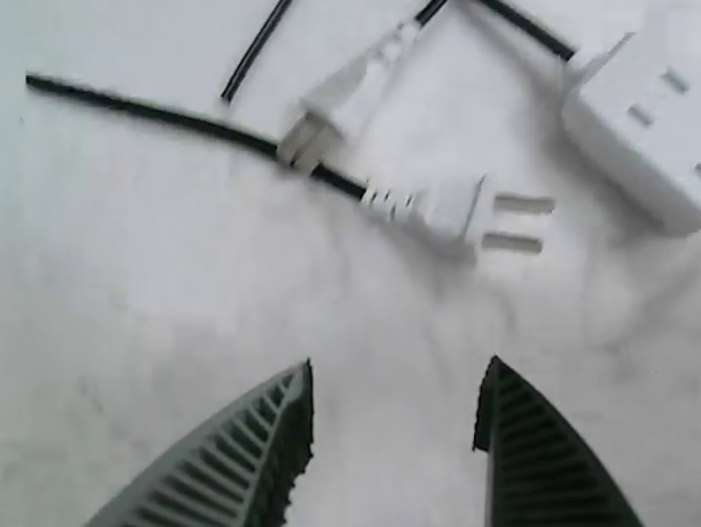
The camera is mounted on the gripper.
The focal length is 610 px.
**Which one is less deep in the scene, the surface at (24, 215) or the loose two-prong plug seen at (446, 206)? Tell me briefly.**
The loose two-prong plug seen at (446, 206) sits closer.

**What depth does the camera see the multi-socket block seen at (647, 135) at? No need to be exact. Tell me briefly.**
Roughly 146 mm from the viewpoint.

**Can you see whether the surface at (360, 522) or the surface at (86, 90) is farther from the camera? Tell me briefly.**
Looks like the surface at (86, 90).

**What's the depth of the surface at (607, 309) in this frame? No need to be exact. Tell me briefly.**
It's about 151 mm away.

**Report the depth value at the surface at (120, 288). No need to be exact. Tell me briefly.**
The camera is 172 mm from the surface at (120, 288).

**Tell me the distance from the camera to the surface at (203, 319). No need to be exact. Tell me briefly.**
That's 167 mm.

**The surface at (74, 293): more than 300 mm from the lens or not?**
No

